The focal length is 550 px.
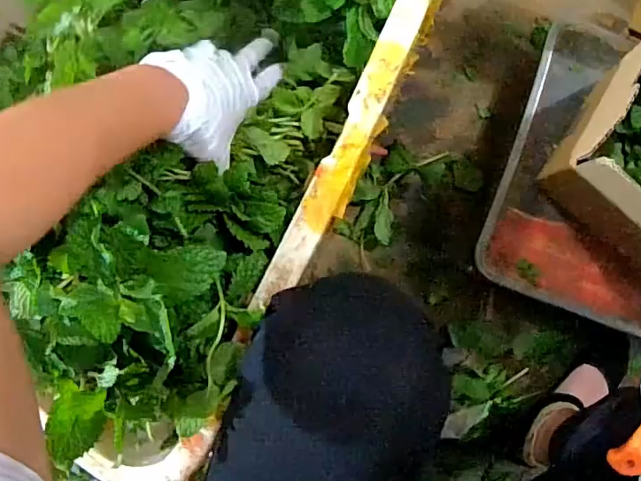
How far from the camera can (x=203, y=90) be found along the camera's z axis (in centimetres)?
37.7

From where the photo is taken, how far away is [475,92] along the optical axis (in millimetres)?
674

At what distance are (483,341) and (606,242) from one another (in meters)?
0.204

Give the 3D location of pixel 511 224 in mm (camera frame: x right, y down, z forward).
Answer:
(215, -13, 588)

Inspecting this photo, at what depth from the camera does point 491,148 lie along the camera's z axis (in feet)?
2.199

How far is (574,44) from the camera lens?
569 millimetres

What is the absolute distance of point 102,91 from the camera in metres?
0.312

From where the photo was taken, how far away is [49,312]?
320mm

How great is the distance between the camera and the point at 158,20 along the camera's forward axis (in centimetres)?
38.7

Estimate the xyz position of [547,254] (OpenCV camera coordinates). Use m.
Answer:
(0.256, 0.023, 0.579)

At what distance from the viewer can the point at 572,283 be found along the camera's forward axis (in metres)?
0.575

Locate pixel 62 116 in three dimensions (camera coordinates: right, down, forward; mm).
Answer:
(-153, -70, 290)

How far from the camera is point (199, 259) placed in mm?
351
